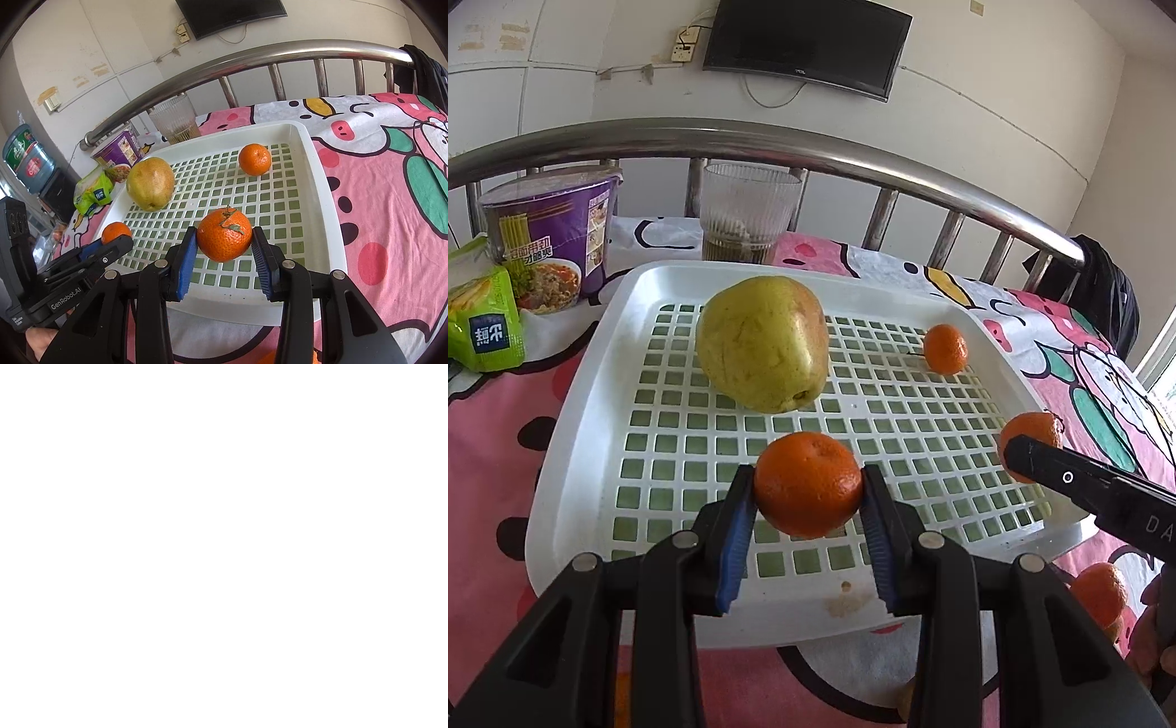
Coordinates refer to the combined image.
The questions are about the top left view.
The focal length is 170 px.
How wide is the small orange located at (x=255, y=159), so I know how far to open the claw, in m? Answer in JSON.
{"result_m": 0.040}

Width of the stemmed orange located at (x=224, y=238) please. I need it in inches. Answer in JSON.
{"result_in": 1.4}

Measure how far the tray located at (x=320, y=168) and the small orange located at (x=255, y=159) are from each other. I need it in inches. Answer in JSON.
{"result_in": 2.9}

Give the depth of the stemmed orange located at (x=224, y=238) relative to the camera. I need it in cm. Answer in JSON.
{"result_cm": 9.9}

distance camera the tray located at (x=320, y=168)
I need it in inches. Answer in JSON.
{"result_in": 6.0}

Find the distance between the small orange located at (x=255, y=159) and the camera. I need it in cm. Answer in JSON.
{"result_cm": 19.0}

